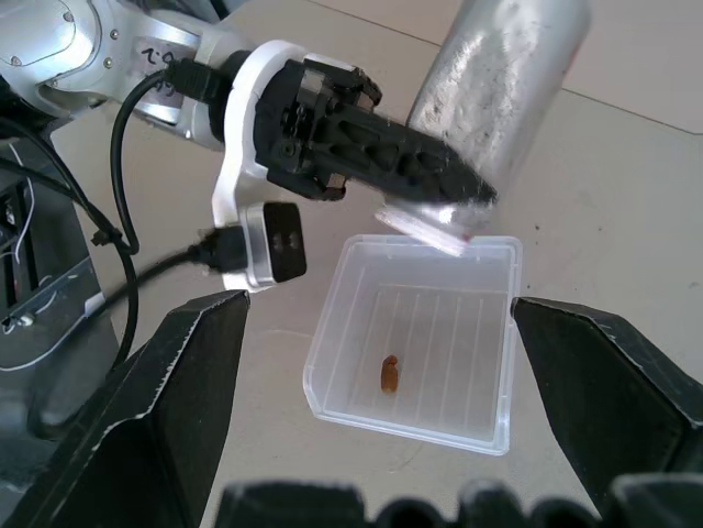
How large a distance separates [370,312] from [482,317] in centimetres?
7.6

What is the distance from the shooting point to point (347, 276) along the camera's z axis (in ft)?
0.982

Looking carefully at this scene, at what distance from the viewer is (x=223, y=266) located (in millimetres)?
188

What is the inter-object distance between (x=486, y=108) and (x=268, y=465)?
23.5cm

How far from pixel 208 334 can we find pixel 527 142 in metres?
0.141

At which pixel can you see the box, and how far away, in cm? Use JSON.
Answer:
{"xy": [483, 430], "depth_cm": 24.0}

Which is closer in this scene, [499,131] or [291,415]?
[499,131]

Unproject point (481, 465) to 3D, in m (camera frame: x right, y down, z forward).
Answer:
(0.073, 0.107, 0.229)

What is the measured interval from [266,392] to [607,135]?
31.0 cm

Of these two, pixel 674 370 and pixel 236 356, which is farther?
pixel 236 356

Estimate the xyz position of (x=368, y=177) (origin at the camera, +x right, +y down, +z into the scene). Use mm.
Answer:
(9, -33, 165)

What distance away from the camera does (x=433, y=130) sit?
0.161m

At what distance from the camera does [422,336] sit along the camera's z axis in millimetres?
284

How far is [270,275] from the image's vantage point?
7.47 inches

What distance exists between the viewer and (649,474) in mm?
63

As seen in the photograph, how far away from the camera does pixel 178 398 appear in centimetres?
6.4

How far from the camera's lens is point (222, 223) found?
193 millimetres

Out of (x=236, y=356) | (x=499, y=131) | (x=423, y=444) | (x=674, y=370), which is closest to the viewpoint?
(x=674, y=370)
